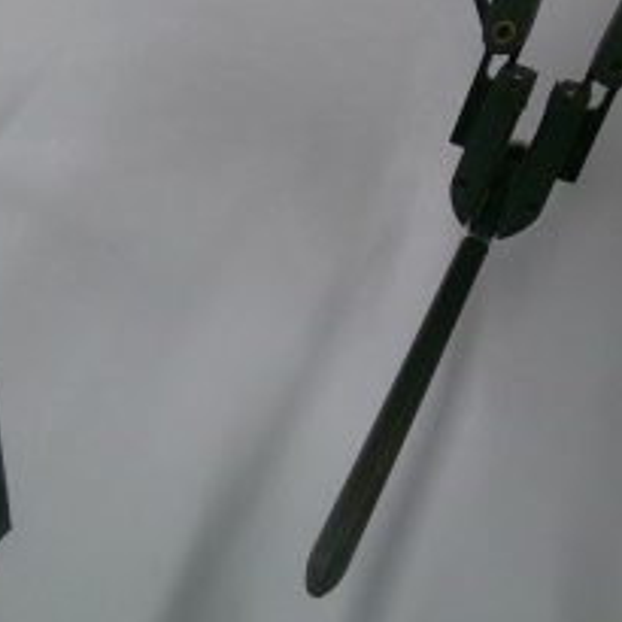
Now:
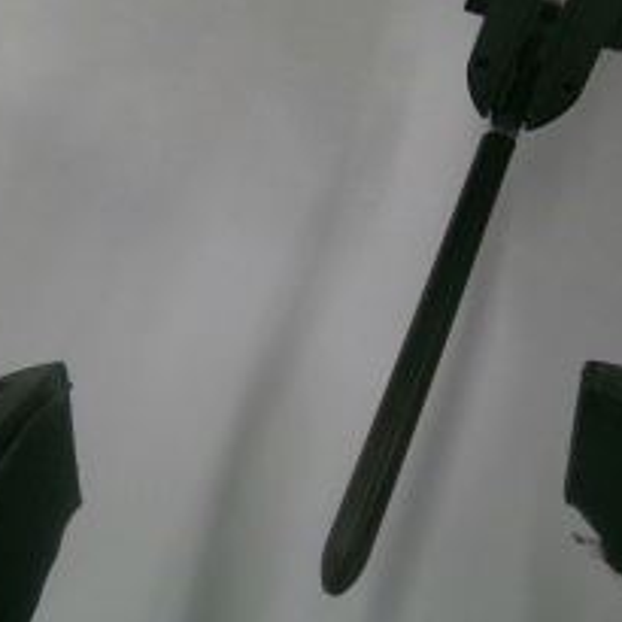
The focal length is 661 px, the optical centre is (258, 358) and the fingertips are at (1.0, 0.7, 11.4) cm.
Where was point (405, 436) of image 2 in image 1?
[384, 469]
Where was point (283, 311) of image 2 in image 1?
[285, 382]
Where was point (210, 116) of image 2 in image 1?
[230, 215]
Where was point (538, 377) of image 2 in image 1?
[509, 446]
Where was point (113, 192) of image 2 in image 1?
[133, 271]
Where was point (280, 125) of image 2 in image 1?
[293, 227]
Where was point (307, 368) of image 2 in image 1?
[304, 433]
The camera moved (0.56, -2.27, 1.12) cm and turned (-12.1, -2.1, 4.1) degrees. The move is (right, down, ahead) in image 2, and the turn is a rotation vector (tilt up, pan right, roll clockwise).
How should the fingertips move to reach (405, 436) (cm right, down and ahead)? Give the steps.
Match in image 1: (384, 469)
Lens distortion: small
With the camera's turn undone = (384, 469) rotated by (12.1, 2.1, -4.1) degrees = (410, 319)
Shift in y = 319 - 436 = -117 px
Pixels from centre = 319 - 358 = -39 px
Depth = (focal length * move down - pixels from centre * move ahead) / shift = (661 * (-2.27) - (-39) * 1.12) / (-117) = (-1500.47 - (-43.68)) / (-117) = -1456.79 / (-117) = 12.5 cm
Right of the camera = (x - centre x) * depth / focal length = (405 - 258) * 12.5 / 661 = 2.8 cm
Down from the camera = (y - centre y) * depth / focal length = (436 - 358) * 12.5 / 661 = 1.5 cm
Offset = (right, down, depth) - fingertips = (2.8, 1.5, 12.5) - (1.0, 0.7, 11.4) = (1.8, 0.8, 1.1) cm
If I closed now, would that point be between the fingertips? maybe
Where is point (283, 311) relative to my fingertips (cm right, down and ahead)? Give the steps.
Match in image 1: (285, 382)
Lens distortion: small
With the camera's turn undone = (285, 382) rotated by (12.1, 2.1, -4.1) degrees = (307, 238)
Shift in y = 238 - 311 = -73 px
Pixels from centre = 238 - 358 = -120 px
Depth = (focal length * move down - pixels from centre * move ahead) / shift = (661 * (-2.27) - (-120) * 1.12) / (-73) = (-1500.47 - (-134.4)) / (-73) = -1366.07 / (-73) = 18.7 cm
Right of the camera = (x - centre x) * depth / focal length = (283 - 258) * 18.7 / 661 = 0.7 cm
Down from the camera = (y - centre y) * depth / focal length = (311 - 358) * 18.7 / 661 = -1.3 cm
Offset = (right, down, depth) - fingertips = (0.7, -1.3, 18.7) - (1.0, 0.7, 11.4) = (-0.3, -2.0, 7.3) cm
If I closed now, would that point be between the fingertips? no
